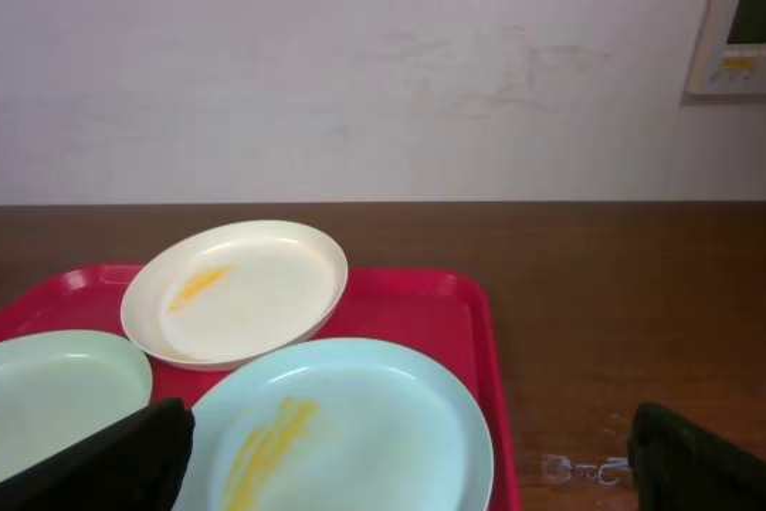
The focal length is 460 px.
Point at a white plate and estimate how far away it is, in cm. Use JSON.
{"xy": [234, 291], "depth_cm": 41.1}
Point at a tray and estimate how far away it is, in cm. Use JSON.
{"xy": [433, 320], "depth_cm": 39.4}
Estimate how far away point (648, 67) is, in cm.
54.0
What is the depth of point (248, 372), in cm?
31.1
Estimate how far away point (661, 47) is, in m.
0.529
